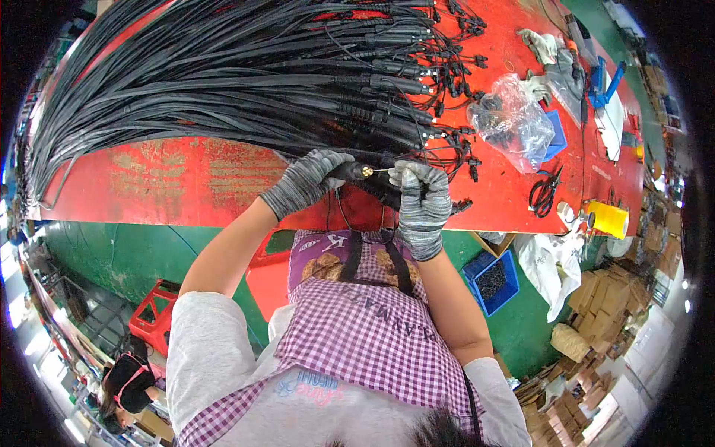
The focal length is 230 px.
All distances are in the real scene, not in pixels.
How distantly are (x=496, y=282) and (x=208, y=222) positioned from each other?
67.32 inches

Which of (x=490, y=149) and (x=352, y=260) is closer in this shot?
(x=352, y=260)

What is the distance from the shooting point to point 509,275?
1.31 metres

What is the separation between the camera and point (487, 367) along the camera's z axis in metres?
0.24

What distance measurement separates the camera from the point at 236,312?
0.26 meters

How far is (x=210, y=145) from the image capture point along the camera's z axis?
461 mm

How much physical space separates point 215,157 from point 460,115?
2.032ft

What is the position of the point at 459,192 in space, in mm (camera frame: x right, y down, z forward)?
(281, -91, 541)

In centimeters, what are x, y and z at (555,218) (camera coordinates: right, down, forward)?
(70.8, -3.2, 55.5)

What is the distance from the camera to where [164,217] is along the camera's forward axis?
0.50m

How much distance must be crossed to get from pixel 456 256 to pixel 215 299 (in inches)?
54.94

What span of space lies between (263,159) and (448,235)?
1185mm

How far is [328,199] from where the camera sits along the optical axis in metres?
0.53

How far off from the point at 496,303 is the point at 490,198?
1181 mm

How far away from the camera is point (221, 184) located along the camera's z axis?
0.49 m

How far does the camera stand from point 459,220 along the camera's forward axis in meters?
0.56

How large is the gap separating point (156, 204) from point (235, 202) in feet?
0.94

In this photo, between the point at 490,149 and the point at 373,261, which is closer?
the point at 373,261

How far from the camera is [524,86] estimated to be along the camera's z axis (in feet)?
1.39

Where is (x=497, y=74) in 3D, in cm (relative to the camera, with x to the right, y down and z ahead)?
(42.3, -44.3, 44.7)

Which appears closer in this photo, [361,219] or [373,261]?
[373,261]
